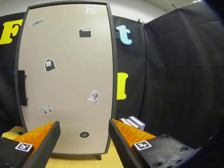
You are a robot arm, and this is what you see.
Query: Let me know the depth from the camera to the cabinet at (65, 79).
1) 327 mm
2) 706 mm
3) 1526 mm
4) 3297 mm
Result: 1
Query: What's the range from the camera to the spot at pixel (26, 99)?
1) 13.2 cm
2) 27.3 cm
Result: 2
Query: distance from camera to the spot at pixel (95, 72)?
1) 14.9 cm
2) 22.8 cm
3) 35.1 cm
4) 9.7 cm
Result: 3
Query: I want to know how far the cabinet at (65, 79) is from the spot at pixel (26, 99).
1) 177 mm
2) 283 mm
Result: 1
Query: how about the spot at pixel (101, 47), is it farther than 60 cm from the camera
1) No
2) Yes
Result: 1
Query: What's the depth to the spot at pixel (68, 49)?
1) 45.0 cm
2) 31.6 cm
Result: 2
